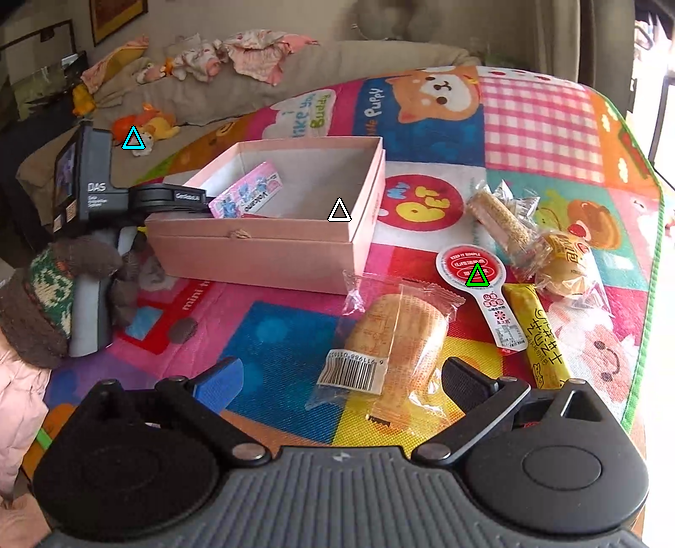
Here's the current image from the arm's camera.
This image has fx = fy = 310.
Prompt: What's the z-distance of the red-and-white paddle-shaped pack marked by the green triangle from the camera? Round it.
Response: The camera is 24 cm from the red-and-white paddle-shaped pack marked by the green triangle.

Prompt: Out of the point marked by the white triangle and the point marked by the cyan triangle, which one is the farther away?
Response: The point marked by the cyan triangle, by depth.

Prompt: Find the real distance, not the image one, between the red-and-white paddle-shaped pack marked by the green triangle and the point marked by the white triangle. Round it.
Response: About 18 cm.

